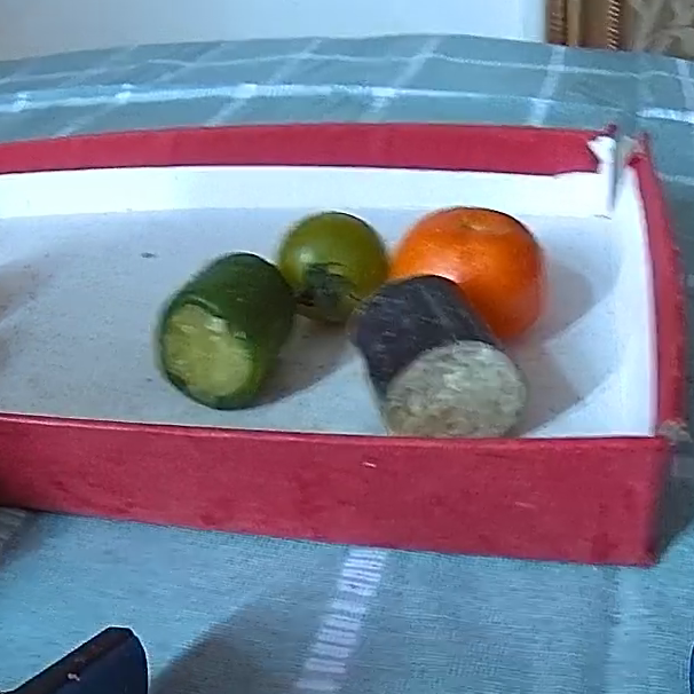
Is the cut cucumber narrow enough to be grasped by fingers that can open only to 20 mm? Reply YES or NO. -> NO
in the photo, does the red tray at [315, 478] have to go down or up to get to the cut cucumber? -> up
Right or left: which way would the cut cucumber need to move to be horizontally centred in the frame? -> right
